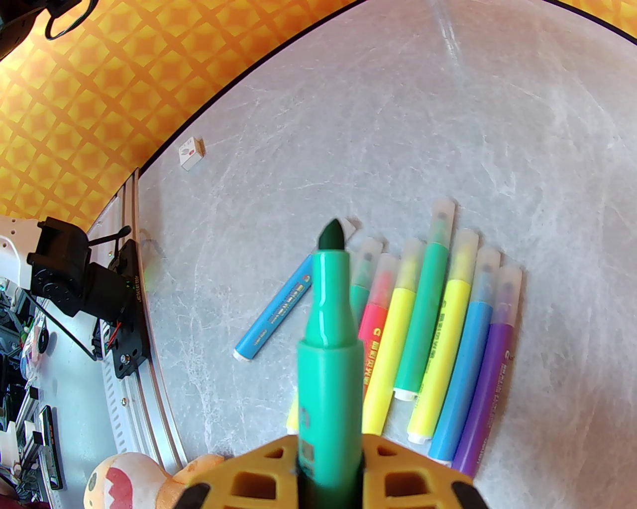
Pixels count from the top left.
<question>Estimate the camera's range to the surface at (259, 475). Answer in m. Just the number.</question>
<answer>0.065</answer>
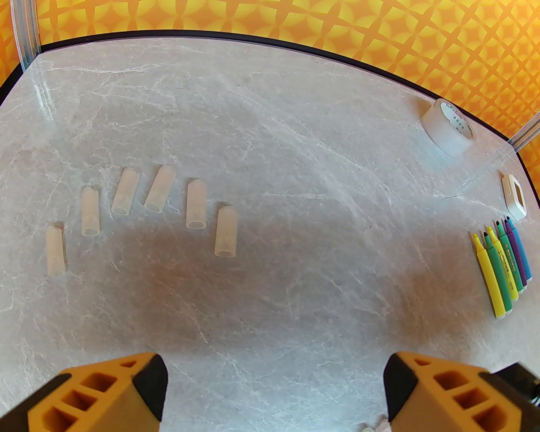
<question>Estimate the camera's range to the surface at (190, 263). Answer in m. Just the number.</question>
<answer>0.201</answer>
